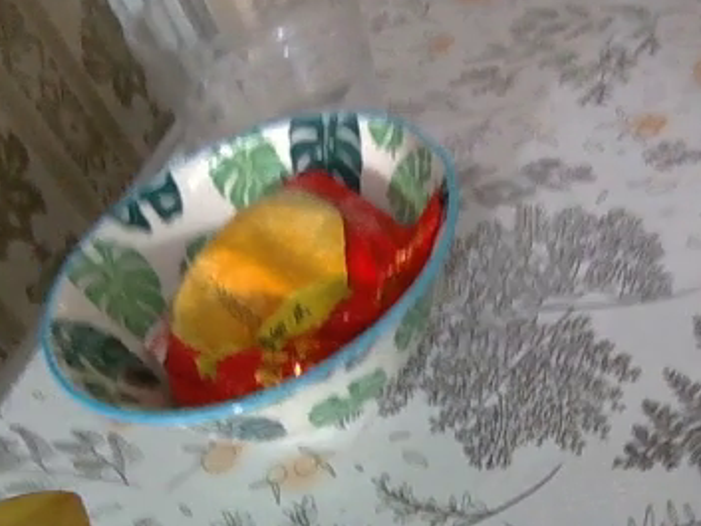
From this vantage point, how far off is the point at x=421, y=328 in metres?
The point at x=421, y=328 is at a depth of 0.213 m.
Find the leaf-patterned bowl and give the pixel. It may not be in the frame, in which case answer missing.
x=120, y=288
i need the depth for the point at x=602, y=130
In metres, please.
The z-distance from the camera to the point at x=602, y=130 is 0.298 m.
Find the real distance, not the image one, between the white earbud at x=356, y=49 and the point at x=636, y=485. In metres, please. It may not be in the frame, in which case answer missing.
missing
